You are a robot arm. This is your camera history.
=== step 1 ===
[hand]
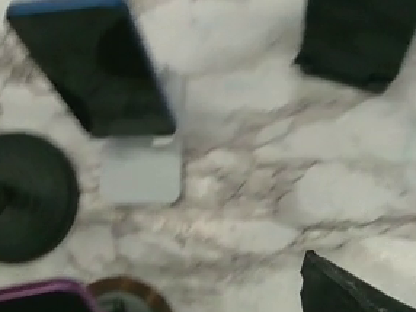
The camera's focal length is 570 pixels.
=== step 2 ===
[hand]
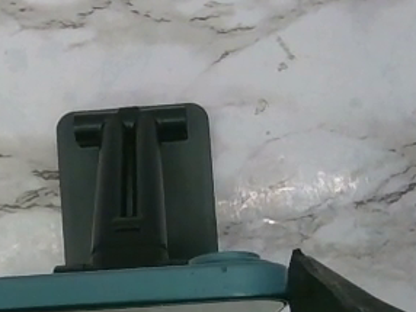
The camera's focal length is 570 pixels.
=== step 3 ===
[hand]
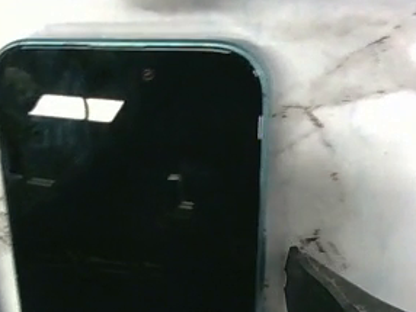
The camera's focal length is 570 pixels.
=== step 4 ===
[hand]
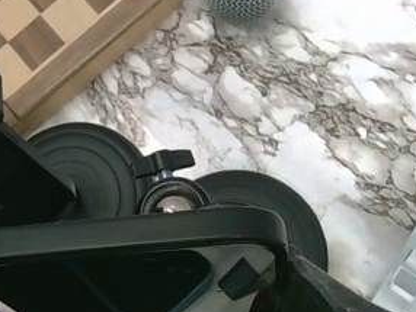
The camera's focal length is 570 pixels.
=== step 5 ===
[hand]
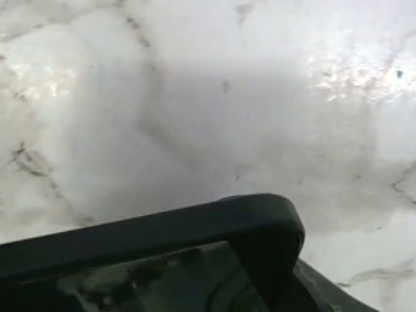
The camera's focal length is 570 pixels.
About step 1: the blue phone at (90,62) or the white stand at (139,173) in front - The blue phone
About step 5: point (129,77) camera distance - 0.170 m
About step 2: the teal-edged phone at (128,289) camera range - 0.110 m
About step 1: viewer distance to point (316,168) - 0.436 m
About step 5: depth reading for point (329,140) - 0.178 m
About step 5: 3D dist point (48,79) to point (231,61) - 0.055 m
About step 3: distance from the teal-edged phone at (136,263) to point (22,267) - 0.035 m
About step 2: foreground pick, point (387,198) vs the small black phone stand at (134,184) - The small black phone stand at (134,184)
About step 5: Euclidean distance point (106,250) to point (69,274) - 0.009 m
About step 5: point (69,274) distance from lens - 0.103 m
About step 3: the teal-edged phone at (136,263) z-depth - 0.151 m
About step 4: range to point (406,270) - 0.318 m
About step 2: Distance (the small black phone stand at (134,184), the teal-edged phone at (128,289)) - 0.104 m
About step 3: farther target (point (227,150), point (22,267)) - Point (22,267)
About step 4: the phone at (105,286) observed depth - 0.143 m
